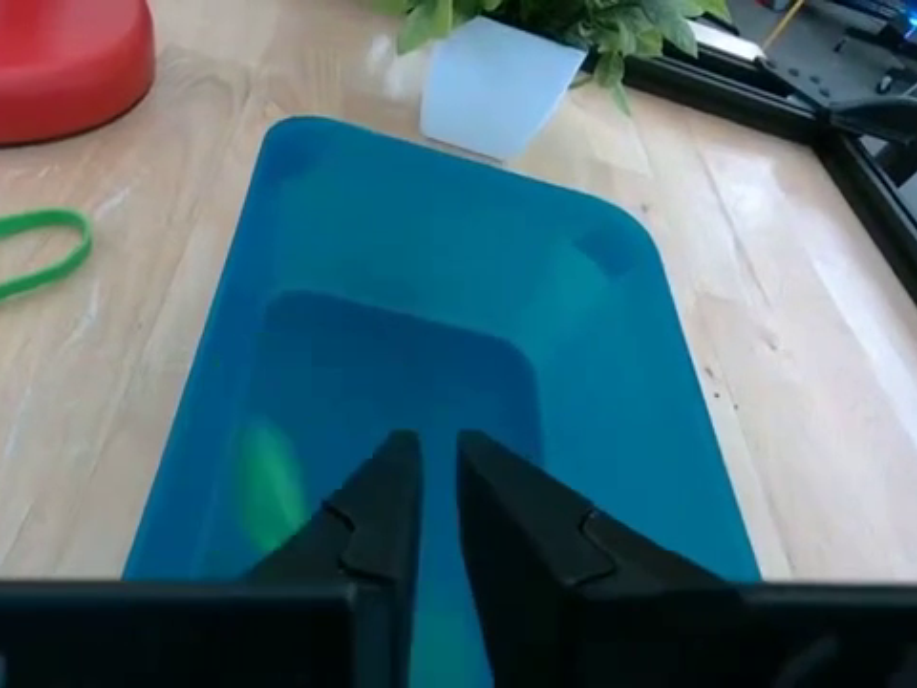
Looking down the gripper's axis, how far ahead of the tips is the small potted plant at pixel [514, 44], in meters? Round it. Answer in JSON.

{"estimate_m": 0.20}

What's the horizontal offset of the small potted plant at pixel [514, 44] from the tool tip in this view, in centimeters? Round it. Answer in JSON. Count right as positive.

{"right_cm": 5}

